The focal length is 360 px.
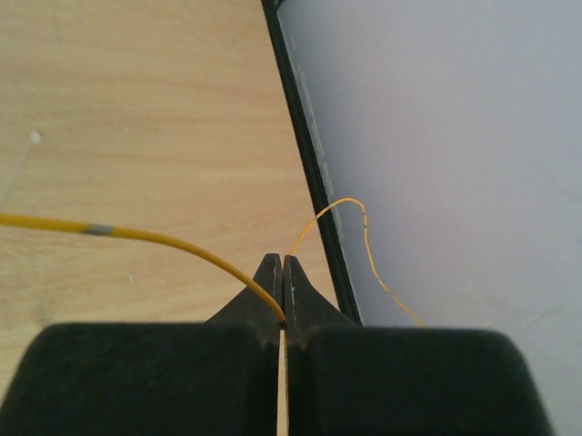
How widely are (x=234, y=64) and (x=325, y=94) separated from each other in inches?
5.82

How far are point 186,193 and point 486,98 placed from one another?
12.74 inches

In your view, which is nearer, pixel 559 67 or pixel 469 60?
pixel 559 67

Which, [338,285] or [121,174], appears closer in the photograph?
[121,174]

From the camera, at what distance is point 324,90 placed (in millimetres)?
544

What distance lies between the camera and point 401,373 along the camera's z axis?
1.20 inches

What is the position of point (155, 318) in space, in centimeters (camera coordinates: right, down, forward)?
(-12.9, 9.2, 33.3)

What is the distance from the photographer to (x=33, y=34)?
342 millimetres

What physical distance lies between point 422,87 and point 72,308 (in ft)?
1.389

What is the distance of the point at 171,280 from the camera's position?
1.149 feet

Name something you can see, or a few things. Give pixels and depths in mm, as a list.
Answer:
- black frame rail (305,154): 528 mm

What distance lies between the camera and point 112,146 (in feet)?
1.161

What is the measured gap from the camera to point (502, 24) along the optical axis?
336mm

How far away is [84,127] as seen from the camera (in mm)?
344

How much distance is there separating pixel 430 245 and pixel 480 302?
3.22 inches

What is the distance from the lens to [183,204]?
1.240ft

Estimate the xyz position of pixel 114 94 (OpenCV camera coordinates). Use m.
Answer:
(-0.186, -0.131, 0.369)

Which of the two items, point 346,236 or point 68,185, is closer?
point 68,185
